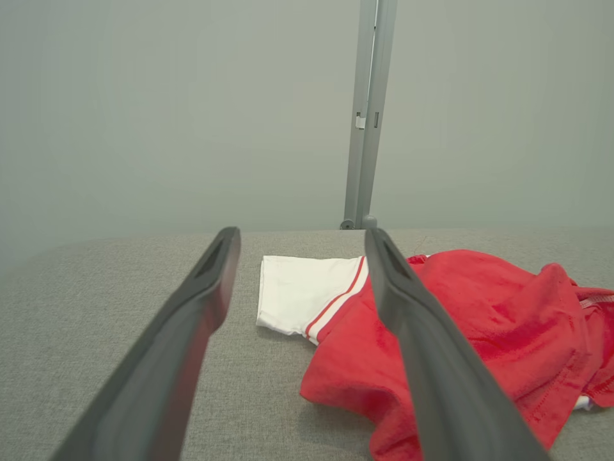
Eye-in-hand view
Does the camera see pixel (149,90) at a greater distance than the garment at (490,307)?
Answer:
yes
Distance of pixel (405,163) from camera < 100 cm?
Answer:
yes
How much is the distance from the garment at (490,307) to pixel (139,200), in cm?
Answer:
Estimated: 74 cm.
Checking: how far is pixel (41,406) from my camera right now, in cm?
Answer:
Estimated at 22 cm.
